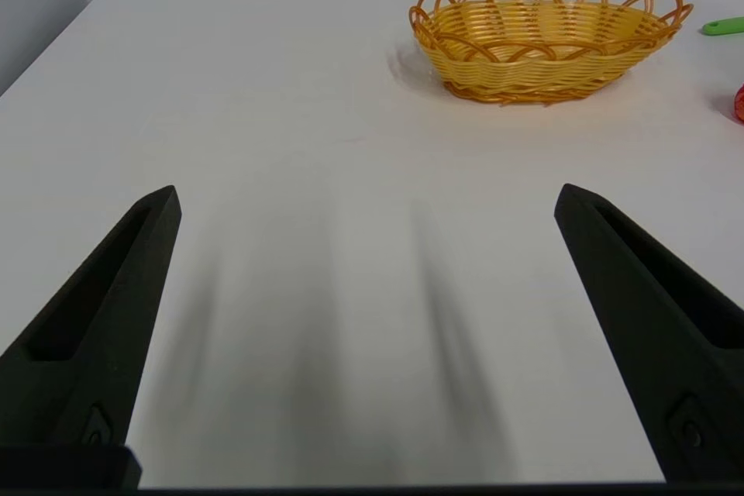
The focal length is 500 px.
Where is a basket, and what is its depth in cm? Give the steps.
Location: (568, 60)
Endpoints: (421, 47), (675, 32)
Size in pixels = sqrt((675 - 421)^2 + (47 - 32)^2) = 254 px
Physical size ≈ 16.2 cm
Distance = focal length * physical size / size in pixels = 500 * 16.2 / 254 = 31.9 cm
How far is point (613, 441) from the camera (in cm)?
17.2
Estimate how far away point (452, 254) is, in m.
0.242
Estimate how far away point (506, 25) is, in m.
0.375
